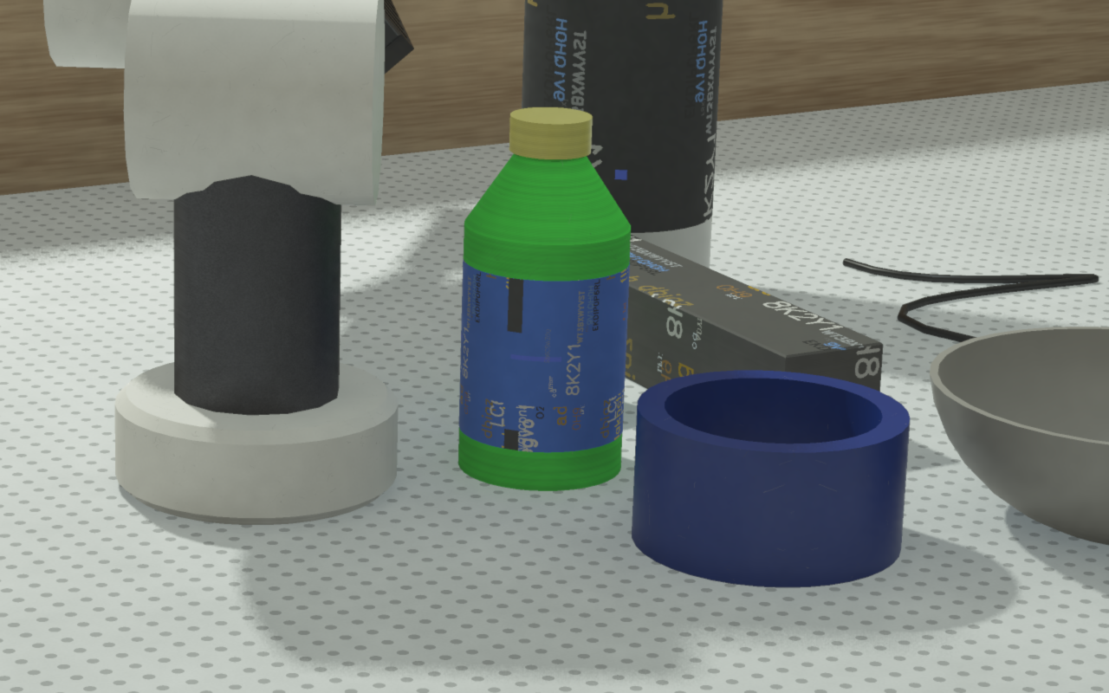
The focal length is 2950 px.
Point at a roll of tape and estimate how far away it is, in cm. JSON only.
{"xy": [768, 487], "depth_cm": 98.5}
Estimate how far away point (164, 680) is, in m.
0.901
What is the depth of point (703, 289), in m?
1.207
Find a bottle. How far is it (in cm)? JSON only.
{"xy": [544, 314], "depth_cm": 106.4}
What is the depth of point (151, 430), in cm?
103.7
